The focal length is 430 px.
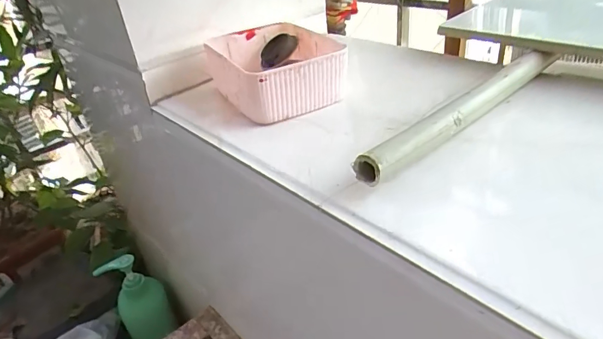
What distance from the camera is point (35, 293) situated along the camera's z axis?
0.76 m

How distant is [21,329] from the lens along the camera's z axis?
0.66 metres

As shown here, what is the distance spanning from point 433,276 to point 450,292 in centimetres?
1.0

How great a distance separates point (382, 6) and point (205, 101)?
2.289 feet

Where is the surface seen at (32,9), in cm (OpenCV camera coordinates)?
(-49.6, -29.6, 78.6)

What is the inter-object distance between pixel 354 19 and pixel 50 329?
0.89 meters

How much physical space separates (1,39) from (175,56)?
1.772 feet

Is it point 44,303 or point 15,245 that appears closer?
point 44,303

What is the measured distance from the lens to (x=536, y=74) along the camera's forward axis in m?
0.35

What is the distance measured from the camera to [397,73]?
0.39 metres

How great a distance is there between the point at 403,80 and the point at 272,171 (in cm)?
16.5

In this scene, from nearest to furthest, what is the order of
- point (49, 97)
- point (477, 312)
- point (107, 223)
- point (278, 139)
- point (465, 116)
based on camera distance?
1. point (477, 312)
2. point (465, 116)
3. point (278, 139)
4. point (107, 223)
5. point (49, 97)

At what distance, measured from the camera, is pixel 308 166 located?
29.4 cm

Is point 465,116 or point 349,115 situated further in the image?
point 349,115

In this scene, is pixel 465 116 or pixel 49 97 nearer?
pixel 465 116

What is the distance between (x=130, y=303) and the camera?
66.6 centimetres

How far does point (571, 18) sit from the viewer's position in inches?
35.83

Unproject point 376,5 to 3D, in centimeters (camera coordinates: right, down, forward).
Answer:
(16.9, -37.2, 96.9)

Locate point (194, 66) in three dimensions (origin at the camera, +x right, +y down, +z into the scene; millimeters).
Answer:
(-106, -102, 422)

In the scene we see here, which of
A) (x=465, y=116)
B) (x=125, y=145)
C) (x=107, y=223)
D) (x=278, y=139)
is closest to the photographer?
(x=465, y=116)

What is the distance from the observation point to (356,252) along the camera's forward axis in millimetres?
252

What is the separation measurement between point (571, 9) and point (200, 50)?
2.785 feet

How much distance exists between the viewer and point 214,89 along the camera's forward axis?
417 mm
